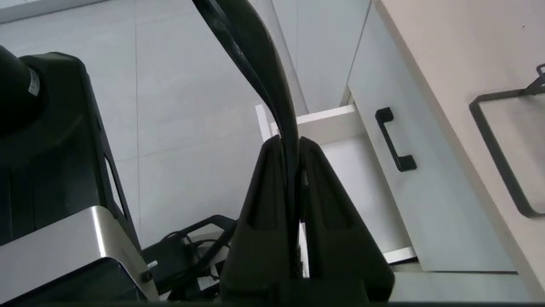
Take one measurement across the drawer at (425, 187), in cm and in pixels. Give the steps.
Actual size ≈ 35.4 cm
Edge pixels: (356, 56), (469, 270)
Size in the image = √((469 − 356)² + (270 − 56)²) = 242 px
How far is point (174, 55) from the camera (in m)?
1.35
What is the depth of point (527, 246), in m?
0.21
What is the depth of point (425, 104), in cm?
31.1
